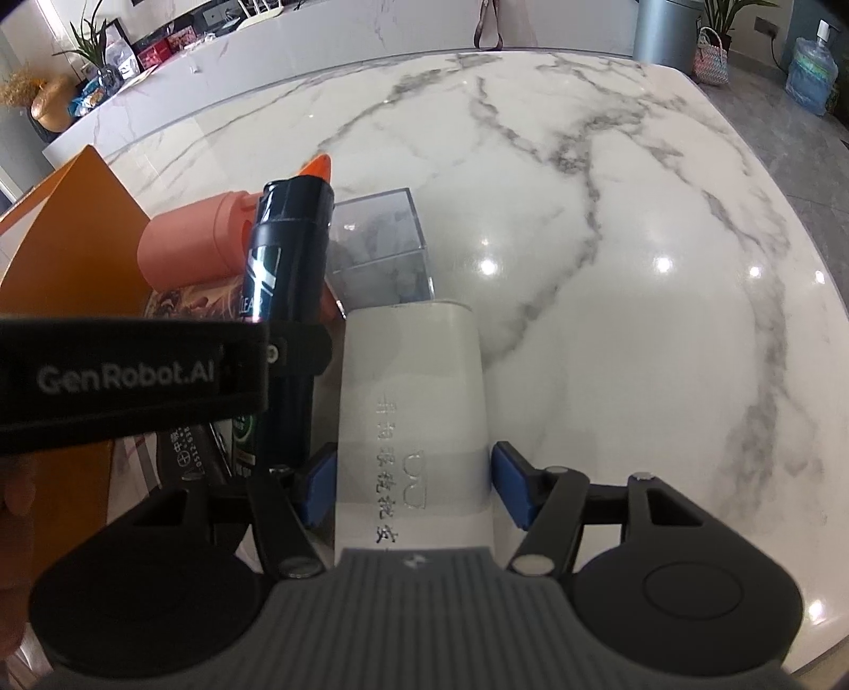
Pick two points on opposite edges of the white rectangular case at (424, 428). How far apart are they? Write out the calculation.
True span ≈ 5.1 cm
Edge pixels: (338, 430), (487, 428)
Span in pixels = sqrt((487 - 338)^2 + (430 - 428)^2) = 149 px
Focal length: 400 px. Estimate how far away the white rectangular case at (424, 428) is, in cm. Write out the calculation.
Distance = focal length * true span / span in pixels = 400 * 5.1 / 149 = 13.7 cm
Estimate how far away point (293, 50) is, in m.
1.171
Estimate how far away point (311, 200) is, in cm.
13.8
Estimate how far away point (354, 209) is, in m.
0.180
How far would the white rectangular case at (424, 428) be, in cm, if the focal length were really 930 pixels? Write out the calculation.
Distance = focal length * true span / span in pixels = 930 * 5.1 / 149 = 31.8 cm
